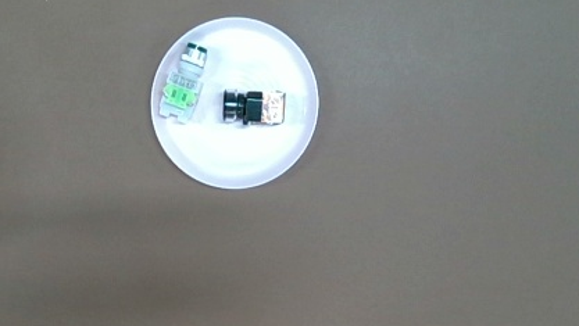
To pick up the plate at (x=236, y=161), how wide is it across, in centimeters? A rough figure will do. Around 19 centimeters.
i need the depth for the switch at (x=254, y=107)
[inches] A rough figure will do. Around 23 inches.
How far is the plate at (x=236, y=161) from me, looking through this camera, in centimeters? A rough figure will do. Around 61 centimeters.
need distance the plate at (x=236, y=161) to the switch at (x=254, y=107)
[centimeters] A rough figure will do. Around 6 centimeters.
